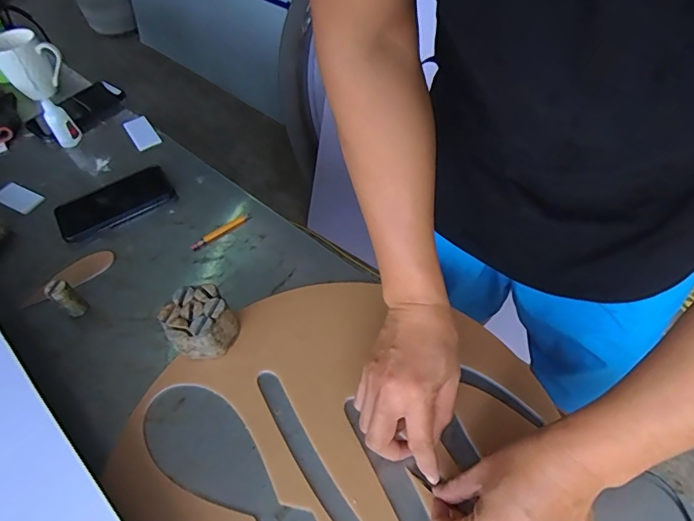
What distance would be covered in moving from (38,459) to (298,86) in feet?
4.24

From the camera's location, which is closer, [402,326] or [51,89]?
[402,326]

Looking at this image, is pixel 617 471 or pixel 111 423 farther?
pixel 111 423

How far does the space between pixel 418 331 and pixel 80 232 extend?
0.51m

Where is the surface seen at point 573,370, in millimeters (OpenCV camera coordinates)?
(297, 144, 607)

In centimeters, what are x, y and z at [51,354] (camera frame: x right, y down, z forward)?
(-34.6, 11.0, 55.4)

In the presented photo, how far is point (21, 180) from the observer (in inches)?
29.75

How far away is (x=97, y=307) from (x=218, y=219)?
19.1 centimetres

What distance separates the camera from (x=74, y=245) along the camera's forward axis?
2.156 ft

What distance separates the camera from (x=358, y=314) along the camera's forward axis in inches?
21.58

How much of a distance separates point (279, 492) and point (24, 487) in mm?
243

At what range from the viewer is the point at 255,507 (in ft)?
1.43

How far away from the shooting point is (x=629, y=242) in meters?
0.47

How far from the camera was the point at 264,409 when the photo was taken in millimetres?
489

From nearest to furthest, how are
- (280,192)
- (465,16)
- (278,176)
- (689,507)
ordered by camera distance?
1. (465,16)
2. (689,507)
3. (280,192)
4. (278,176)

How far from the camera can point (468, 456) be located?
445 mm

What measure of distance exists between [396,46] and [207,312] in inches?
12.85

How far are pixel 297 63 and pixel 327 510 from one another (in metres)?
1.34

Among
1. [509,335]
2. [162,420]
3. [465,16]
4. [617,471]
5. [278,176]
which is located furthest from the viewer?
[278,176]

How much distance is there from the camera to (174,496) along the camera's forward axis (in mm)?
448

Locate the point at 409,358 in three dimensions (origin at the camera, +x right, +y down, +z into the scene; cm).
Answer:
(5.4, 8.5, 40.5)

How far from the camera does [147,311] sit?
58.1cm

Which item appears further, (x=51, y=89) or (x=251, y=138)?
(x=251, y=138)
